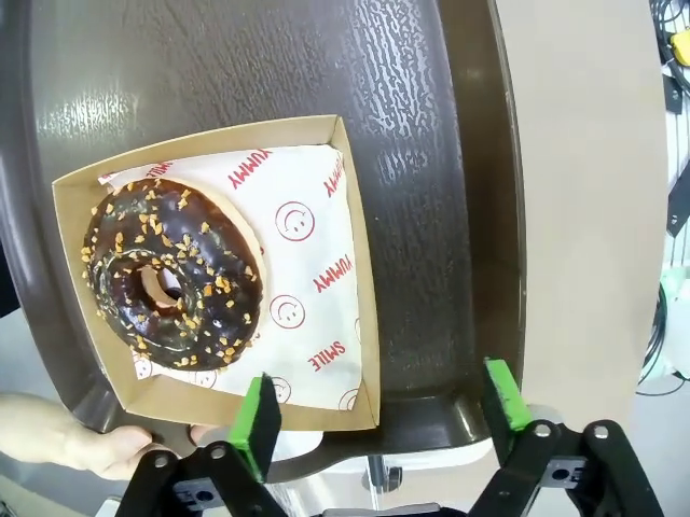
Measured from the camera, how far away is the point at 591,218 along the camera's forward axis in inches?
15.09

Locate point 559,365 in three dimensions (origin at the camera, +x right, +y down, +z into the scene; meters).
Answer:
(0.281, 0.134, 0.448)

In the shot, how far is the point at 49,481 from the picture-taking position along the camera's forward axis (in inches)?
89.06

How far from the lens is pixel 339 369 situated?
16.2cm

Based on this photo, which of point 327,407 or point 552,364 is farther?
point 552,364

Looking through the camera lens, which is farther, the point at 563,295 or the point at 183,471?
the point at 563,295

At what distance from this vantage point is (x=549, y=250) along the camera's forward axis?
1.316ft

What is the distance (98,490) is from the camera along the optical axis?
2.12 meters

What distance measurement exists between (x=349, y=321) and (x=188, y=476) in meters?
0.09

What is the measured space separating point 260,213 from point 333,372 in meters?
0.07

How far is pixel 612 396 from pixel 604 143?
0.36 meters

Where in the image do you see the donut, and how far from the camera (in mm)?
(174, 283), 155 mm

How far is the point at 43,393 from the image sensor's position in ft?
6.03

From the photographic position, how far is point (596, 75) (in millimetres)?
330

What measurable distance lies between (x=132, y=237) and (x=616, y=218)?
1.541ft

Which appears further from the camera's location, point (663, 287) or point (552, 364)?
point (663, 287)

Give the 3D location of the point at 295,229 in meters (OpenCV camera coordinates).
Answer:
(-0.018, -0.013, 0.145)

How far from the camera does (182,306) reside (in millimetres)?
151
